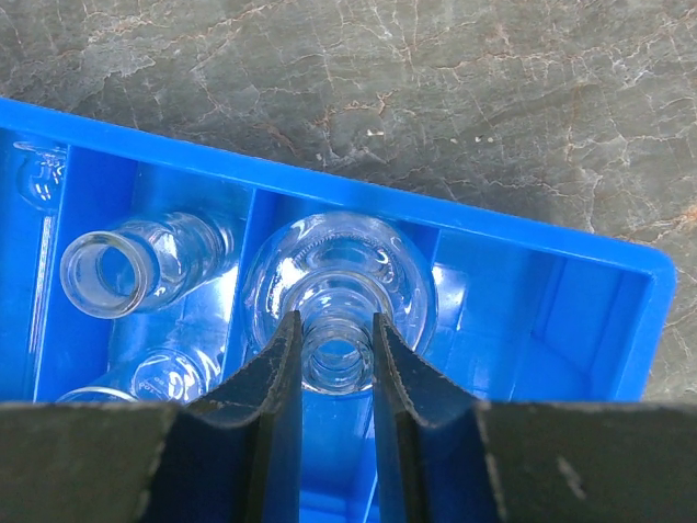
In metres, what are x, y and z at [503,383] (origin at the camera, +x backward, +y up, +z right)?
(-0.256, -0.073, 0.093)

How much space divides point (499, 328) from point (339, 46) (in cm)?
18.5

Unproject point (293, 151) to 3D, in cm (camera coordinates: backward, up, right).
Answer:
(-24.2, 6.2, -3.1)

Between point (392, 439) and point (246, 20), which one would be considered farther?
point (246, 20)

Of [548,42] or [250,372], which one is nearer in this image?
[250,372]

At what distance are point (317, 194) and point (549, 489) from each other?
13.8 centimetres

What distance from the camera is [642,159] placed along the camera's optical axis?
0.796 ft

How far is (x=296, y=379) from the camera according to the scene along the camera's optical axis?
98mm

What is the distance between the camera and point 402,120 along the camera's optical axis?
0.240 m

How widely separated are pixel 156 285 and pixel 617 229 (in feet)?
0.816

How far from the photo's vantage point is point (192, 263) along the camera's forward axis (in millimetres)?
206

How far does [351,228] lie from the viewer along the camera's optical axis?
16.1 cm

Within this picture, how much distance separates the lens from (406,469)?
0.211 ft

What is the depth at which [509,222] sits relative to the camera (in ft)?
0.534

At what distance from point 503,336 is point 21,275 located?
0.286m

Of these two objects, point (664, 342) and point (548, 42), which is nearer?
point (548, 42)

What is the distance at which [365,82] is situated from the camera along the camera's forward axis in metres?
0.237

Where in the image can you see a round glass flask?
(338, 253)
